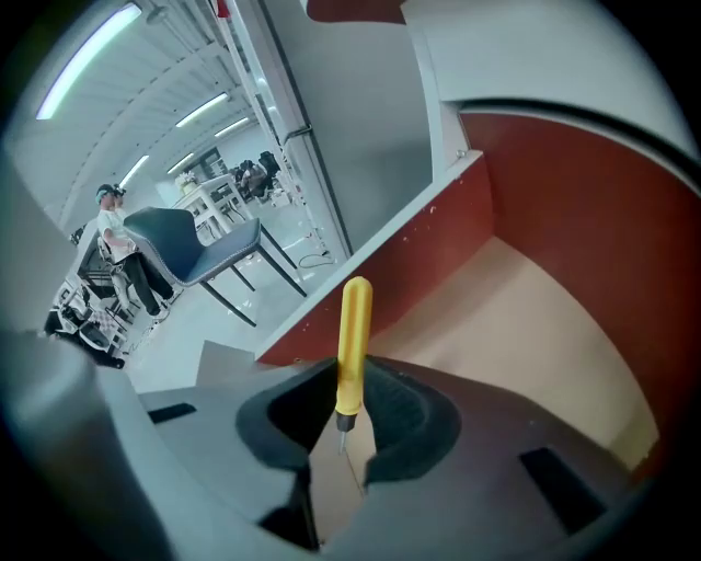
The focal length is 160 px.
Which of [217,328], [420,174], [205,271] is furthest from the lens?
[217,328]

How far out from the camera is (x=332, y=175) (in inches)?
15.63

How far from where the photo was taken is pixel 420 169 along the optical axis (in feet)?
1.517

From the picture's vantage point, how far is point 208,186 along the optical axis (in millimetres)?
1039

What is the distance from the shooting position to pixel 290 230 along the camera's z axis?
65.06 inches

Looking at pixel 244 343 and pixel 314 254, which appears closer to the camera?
pixel 244 343

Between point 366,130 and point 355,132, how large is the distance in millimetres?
32

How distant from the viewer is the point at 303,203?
0.903m

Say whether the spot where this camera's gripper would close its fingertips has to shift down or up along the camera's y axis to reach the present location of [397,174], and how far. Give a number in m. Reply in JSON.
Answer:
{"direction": "up", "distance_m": 0.368}

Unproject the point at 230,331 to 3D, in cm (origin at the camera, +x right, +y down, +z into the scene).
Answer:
(-75.3, 34.9, 90.7)

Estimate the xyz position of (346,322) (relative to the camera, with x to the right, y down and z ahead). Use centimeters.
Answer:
(-0.1, 3.0, 10.6)

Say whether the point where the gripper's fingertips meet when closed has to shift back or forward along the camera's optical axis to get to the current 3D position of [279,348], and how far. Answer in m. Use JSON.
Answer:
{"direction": "forward", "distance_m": 0.036}

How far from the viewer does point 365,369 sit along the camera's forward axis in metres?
0.103

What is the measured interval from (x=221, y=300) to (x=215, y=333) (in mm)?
479

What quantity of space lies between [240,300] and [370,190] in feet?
3.727

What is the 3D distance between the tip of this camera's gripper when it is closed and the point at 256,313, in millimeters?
1019

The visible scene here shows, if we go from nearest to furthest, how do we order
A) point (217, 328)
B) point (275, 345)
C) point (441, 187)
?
1. point (441, 187)
2. point (275, 345)
3. point (217, 328)

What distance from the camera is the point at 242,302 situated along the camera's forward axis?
41.52 inches

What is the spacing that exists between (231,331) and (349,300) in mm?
1138

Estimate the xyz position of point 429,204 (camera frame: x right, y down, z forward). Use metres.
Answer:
(0.055, -0.049, 0.100)

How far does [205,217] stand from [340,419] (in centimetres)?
170.1

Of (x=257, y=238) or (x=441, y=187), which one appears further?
(x=257, y=238)

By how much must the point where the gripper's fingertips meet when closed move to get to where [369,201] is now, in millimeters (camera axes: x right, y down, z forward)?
(73, -285, 371)

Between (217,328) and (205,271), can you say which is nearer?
(205,271)

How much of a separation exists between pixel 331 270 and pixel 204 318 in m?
1.139

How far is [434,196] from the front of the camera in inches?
3.86

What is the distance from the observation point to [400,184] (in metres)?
0.476
